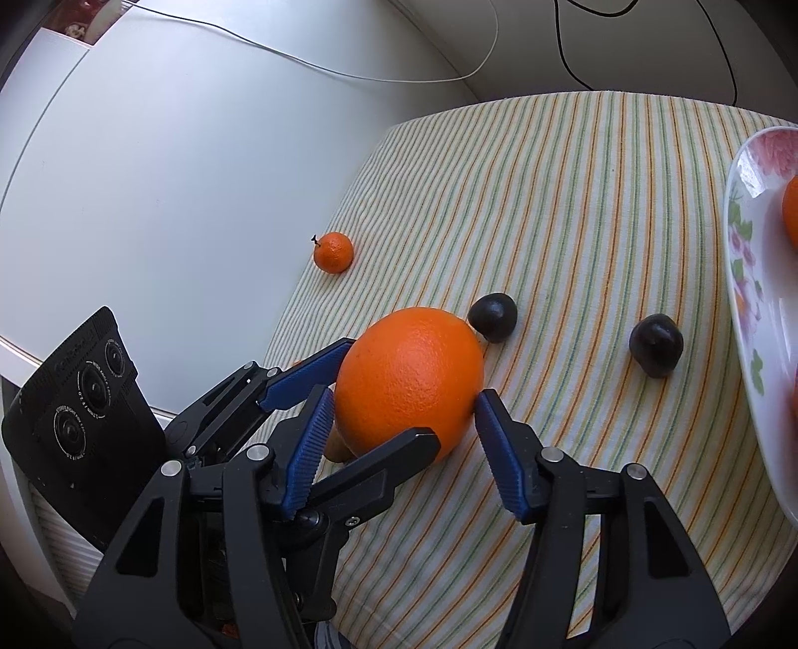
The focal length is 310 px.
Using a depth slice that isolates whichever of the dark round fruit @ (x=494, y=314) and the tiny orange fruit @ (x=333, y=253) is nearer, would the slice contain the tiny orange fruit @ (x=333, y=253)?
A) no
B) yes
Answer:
A
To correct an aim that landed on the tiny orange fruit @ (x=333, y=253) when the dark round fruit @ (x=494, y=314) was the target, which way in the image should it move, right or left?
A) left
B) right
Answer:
B
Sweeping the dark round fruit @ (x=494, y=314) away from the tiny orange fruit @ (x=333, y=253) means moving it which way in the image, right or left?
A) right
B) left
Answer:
A
